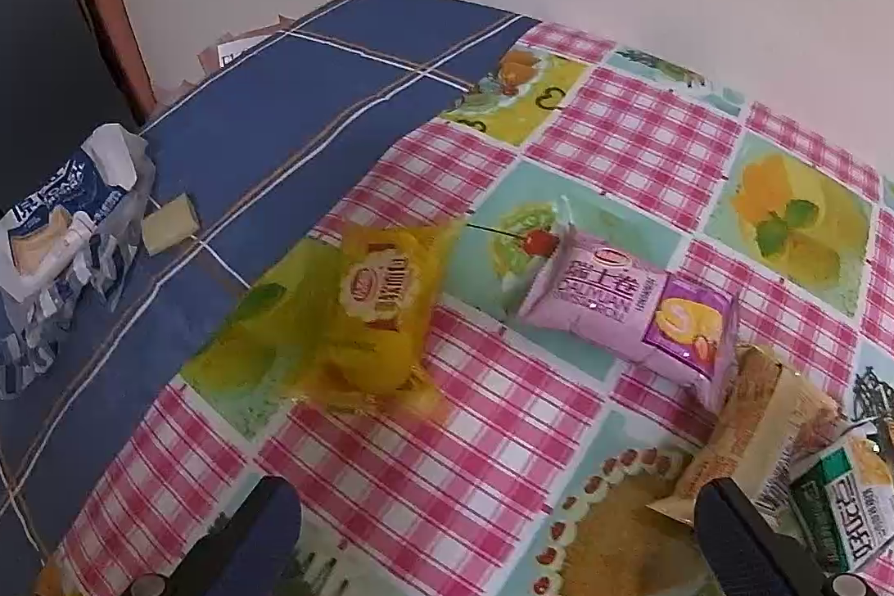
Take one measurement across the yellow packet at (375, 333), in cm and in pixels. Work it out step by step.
Physical size ~ 8.6 cm
Opposite edges: (365, 408), (390, 228)
Apparent size = sqrt((390 - 365)**2 + (408 - 228)**2) = 182 px
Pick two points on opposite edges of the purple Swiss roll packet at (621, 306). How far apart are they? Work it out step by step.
Physical size ~ 10.5 cm
Opposite edges: (541, 268), (735, 360)
Apparent size = sqrt((735 - 541)**2 + (360 - 268)**2) = 215 px
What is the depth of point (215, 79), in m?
0.38
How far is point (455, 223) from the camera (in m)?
0.29
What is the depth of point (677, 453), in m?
0.22
